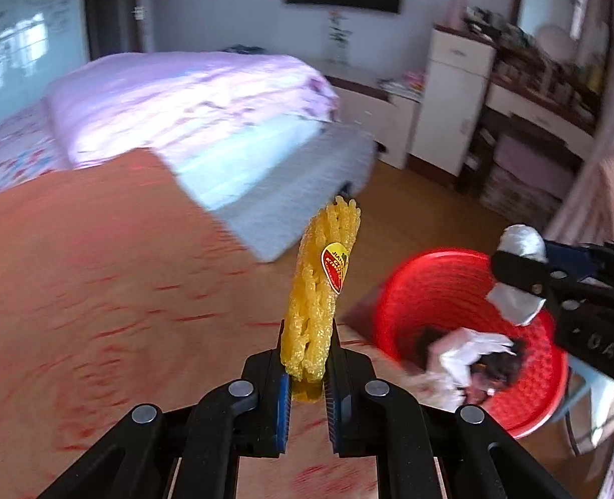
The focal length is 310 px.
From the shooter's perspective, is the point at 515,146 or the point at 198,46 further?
the point at 198,46

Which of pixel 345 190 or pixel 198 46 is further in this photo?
pixel 198 46

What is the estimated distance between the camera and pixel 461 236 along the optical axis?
118.4cm

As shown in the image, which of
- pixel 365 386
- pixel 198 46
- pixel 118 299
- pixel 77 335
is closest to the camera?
pixel 365 386

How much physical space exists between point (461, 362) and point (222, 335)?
23.1cm

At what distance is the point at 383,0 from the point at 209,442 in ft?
6.684

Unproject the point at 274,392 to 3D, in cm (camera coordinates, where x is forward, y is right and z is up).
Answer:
(7.6, -0.9, -3.8)

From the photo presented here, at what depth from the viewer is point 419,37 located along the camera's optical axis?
138.7 centimetres

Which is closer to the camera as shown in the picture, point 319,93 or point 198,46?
point 319,93

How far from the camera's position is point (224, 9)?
211.0cm

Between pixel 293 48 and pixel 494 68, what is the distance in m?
1.516

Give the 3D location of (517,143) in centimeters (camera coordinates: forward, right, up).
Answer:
(116.4, 100.7, 51.3)

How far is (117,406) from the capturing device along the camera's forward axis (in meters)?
0.127

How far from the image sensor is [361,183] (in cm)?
127.4

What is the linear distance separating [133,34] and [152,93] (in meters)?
3.384

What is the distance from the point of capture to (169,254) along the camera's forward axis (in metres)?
0.213

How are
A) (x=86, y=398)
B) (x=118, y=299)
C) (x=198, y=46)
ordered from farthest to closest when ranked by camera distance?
(x=198, y=46)
(x=118, y=299)
(x=86, y=398)

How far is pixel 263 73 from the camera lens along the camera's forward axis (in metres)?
0.790

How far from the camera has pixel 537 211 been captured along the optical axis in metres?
1.191

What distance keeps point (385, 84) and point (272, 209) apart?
3.270 ft

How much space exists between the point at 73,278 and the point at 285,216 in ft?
2.527

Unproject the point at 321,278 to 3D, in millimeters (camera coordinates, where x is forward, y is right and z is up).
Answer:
(99, 5, -9)

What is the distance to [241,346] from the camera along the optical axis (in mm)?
166
